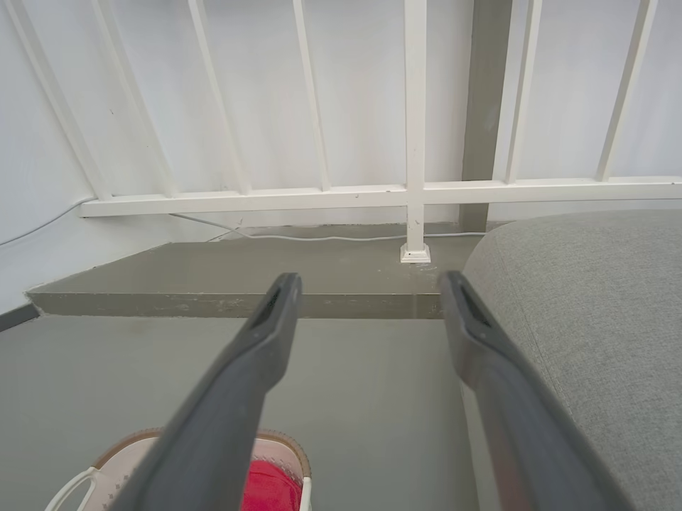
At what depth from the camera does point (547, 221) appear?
1.449ft

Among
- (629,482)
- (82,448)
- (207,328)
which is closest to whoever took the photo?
(629,482)

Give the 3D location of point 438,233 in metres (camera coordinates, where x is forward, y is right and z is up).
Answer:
(0.968, 0.275, 0.061)

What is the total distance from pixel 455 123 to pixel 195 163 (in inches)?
30.41

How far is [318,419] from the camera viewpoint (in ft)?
1.997

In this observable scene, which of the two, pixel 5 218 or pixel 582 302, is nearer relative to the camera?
pixel 582 302

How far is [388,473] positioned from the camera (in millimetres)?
517

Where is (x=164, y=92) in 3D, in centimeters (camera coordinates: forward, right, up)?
(97.4, -49.0, 45.4)

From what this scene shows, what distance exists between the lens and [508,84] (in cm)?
81.0

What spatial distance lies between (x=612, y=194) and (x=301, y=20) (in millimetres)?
713

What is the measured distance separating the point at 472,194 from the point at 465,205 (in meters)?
0.207

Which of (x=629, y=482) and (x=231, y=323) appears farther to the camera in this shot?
(x=231, y=323)

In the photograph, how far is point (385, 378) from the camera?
661 millimetres

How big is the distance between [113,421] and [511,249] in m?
0.752

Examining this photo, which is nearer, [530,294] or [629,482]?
[629,482]

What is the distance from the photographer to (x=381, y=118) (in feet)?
3.089

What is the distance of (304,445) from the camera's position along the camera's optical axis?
57.3 cm

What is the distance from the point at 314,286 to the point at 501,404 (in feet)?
2.462

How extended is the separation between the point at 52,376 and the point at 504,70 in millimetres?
1233

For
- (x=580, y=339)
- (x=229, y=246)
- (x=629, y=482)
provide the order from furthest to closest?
(x=229, y=246), (x=580, y=339), (x=629, y=482)

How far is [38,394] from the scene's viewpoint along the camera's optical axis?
734 millimetres

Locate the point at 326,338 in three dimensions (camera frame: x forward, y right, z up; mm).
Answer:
(767, -31, -184)

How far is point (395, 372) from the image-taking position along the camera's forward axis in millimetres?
669
